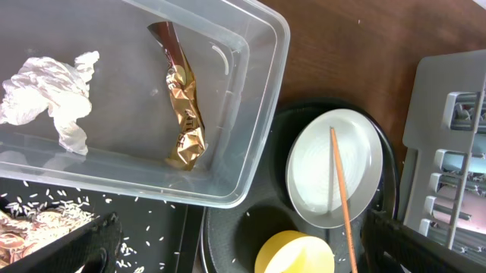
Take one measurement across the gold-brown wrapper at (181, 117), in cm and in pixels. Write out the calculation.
True span ~ 15.8 cm
Opposite edges: (169, 22), (188, 170)
Span in the image = sqrt((188 - 169)**2 + (170 - 22)**2) = 149 px
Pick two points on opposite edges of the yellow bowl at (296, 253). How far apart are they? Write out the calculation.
True span ~ 10.4 cm
Opposite edges: (259, 251), (331, 251)
Span in the image = 331 - 259 = 72 px
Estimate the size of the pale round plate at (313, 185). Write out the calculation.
True span ~ 18.6 cm
Opposite edges: (316, 225), (352, 110)
Span in the image = sqrt((352 - 316)**2 + (225 - 110)**2) = 121 px
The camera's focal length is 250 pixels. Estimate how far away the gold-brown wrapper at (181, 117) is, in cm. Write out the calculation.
Distance from the camera = focal length * true span / span in the image = 250 * 15.8 / 149 = 26.5 cm
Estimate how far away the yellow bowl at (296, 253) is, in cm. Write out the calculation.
Distance from the camera = focal length * true span / span in the image = 250 * 10.4 / 72 = 36.1 cm
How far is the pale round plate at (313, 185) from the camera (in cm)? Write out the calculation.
Distance from the camera = focal length * true span / span in the image = 250 * 18.6 / 121 = 38.4 cm
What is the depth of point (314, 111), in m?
0.375
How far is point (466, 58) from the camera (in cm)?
39.4
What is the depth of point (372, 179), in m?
0.416
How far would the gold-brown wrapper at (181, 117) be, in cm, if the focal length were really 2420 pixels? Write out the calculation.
Distance from the camera = focal length * true span / span in the image = 2420 * 15.8 / 149 = 256.6 cm
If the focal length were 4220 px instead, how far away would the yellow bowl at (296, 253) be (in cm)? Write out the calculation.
Distance from the camera = focal length * true span / span in the image = 4220 * 10.4 / 72 = 609.6 cm
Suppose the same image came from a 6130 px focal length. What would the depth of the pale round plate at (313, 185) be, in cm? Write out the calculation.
Distance from the camera = focal length * true span / span in the image = 6130 * 18.6 / 121 = 942.3 cm
